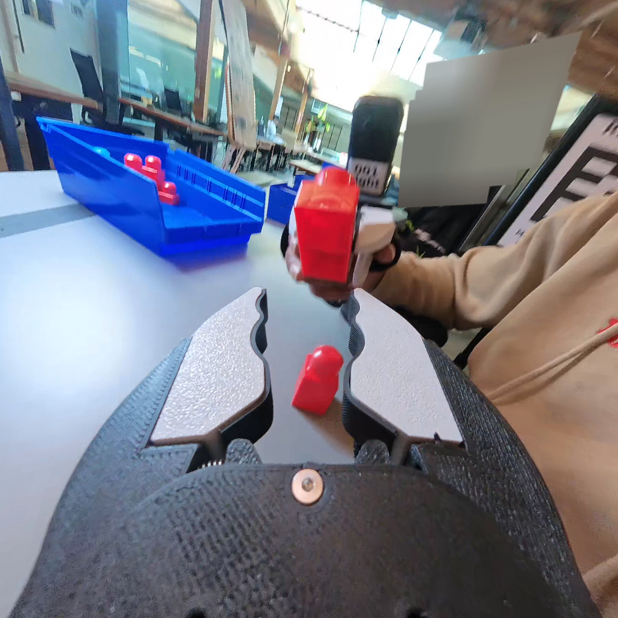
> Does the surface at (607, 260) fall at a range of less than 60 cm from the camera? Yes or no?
Yes
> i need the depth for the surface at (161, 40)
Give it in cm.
The camera is 439.6 cm from the surface at (161, 40).
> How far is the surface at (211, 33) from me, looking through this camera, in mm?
Estimated at 4116 mm.
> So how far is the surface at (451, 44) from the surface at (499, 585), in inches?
Just about 204.2 in.
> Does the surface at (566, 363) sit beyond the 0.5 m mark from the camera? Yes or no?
No
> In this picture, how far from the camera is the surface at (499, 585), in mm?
It's about 39 mm away.
